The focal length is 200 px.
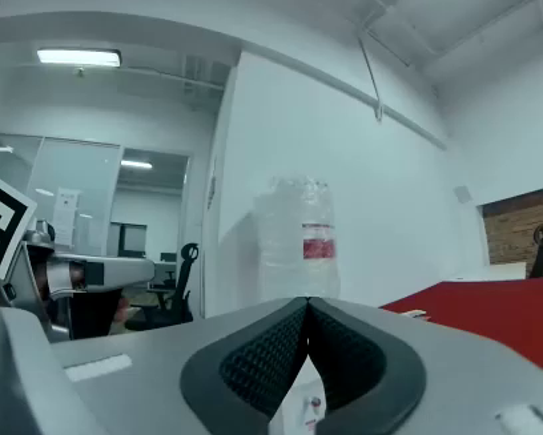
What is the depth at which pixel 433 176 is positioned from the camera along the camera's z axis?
1.31 m

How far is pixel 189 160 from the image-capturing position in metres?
2.44

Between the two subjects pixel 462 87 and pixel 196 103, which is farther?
pixel 196 103

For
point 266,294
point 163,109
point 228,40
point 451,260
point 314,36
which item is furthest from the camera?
point 163,109

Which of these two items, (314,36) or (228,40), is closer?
(228,40)

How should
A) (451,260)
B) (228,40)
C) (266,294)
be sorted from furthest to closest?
(451,260)
(228,40)
(266,294)

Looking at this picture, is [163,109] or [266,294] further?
[163,109]

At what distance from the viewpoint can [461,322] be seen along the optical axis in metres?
0.51

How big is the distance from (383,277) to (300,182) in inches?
30.56

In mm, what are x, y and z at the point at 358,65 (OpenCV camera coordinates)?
(590, -1086, 1107)

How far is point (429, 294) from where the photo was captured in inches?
36.53

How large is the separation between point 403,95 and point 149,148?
2817mm

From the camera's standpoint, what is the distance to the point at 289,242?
54.7 cm

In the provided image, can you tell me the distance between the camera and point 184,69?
1.86m

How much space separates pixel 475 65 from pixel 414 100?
1.02 meters

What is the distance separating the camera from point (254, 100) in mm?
842

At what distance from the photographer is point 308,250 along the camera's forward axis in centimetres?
53.4

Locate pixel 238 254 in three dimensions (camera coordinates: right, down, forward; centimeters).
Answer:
(-11.9, 13.5, 73.9)

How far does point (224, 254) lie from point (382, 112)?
1.34 metres

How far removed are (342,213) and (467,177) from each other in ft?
5.55

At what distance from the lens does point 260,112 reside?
84.4cm

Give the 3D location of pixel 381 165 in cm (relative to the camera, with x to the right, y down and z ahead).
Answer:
(66.3, -31.0, 107.7)

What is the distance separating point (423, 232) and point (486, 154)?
1.20 meters
